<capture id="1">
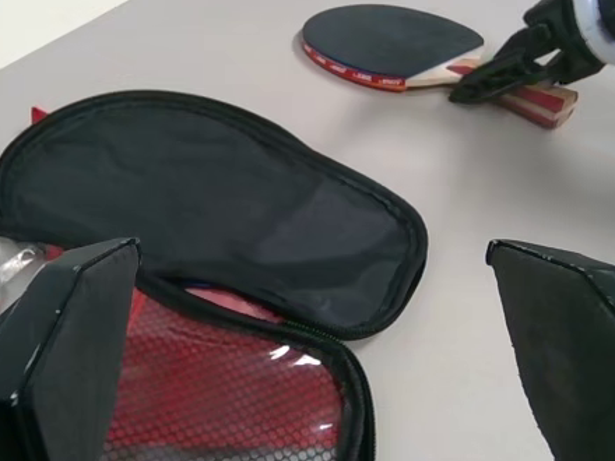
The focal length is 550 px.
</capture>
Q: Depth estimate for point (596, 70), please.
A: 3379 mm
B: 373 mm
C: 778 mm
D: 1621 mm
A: B
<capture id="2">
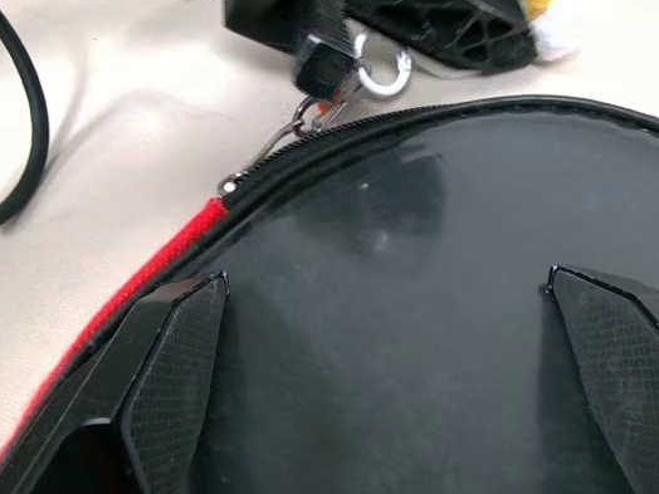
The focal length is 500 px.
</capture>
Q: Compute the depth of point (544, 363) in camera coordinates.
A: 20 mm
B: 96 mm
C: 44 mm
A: B
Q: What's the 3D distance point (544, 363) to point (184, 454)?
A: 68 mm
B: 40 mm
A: A
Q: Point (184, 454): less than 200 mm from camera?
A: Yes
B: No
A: A
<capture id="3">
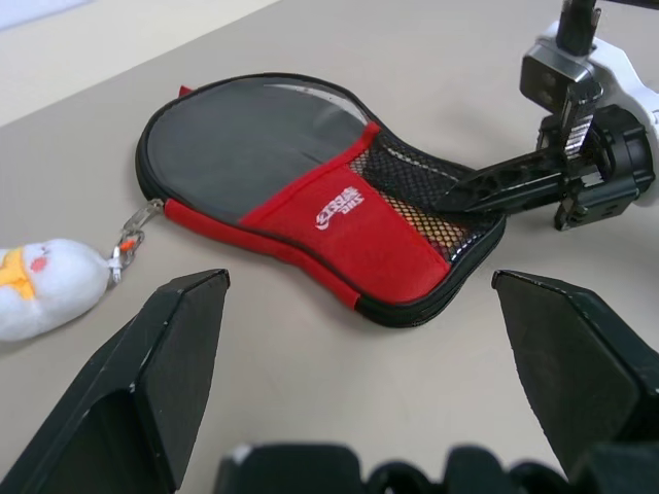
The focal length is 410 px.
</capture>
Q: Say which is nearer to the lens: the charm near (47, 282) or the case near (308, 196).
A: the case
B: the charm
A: B
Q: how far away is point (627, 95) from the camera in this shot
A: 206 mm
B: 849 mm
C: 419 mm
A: A
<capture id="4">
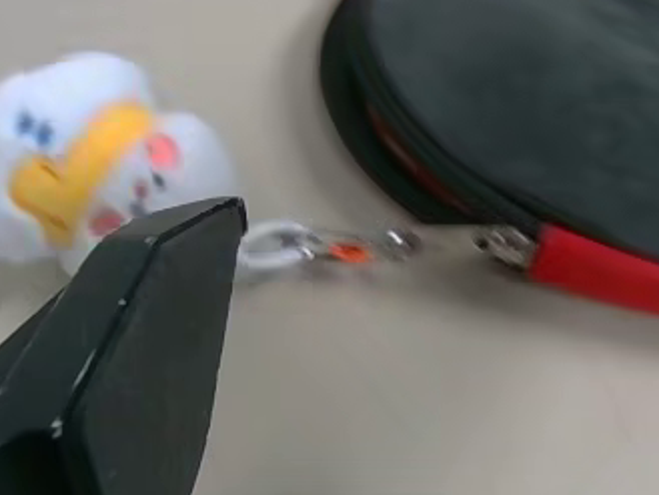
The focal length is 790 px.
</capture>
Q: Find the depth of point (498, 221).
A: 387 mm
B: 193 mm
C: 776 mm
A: B
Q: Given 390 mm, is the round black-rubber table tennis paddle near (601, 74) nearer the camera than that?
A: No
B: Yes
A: B
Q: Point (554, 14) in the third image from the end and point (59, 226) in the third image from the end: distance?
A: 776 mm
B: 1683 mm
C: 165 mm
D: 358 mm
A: C
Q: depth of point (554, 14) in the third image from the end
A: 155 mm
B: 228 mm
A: A
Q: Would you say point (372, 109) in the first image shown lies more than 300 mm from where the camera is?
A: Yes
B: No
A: A
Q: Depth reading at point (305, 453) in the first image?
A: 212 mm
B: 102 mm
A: A
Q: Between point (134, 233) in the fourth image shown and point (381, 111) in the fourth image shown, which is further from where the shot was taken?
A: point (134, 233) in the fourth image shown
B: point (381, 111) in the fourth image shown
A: B
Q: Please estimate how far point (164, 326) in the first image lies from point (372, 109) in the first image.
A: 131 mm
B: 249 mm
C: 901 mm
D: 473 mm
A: B
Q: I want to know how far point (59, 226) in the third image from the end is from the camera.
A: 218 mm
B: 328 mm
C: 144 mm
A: C
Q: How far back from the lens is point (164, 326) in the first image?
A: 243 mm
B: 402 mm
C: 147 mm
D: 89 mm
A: A
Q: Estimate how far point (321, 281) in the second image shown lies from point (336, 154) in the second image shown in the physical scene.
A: 35 mm.
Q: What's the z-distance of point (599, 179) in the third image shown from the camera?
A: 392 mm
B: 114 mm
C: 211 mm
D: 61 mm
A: C
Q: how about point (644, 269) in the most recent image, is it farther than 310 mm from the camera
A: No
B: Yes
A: A
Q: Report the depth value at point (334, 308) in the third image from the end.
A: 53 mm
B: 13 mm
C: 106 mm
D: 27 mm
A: C
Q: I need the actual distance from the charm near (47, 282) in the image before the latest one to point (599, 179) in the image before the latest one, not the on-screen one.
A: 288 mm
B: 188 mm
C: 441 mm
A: A
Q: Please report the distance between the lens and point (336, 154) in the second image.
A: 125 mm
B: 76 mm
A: A
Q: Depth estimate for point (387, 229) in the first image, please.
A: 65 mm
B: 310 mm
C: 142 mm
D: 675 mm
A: B
